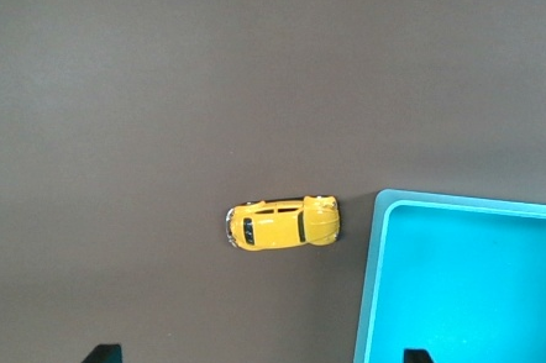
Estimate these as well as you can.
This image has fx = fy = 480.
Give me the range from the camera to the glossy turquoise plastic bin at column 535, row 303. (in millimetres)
492 millimetres.
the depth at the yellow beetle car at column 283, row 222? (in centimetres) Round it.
45 centimetres.
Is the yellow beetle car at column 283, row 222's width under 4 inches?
Yes.
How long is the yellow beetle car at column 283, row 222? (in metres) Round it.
0.11 metres.
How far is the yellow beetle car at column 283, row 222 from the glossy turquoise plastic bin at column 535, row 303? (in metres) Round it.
0.28 metres.
